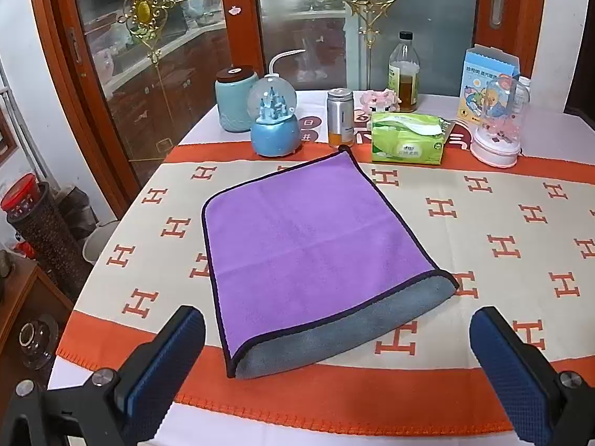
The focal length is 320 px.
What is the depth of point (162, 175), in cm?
60.6
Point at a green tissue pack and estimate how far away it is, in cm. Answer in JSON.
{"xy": [401, 138], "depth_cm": 56.0}
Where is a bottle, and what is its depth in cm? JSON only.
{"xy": [404, 64], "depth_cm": 67.8}
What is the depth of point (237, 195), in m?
0.536
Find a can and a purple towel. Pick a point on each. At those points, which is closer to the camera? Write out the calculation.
Can: at (340, 100), depth ~ 57.9 cm
Purple towel: at (316, 269), depth ~ 42.5 cm
Compare the depths: 42.5 < 57.9
Closer to the camera: purple towel
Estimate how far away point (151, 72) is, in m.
0.915
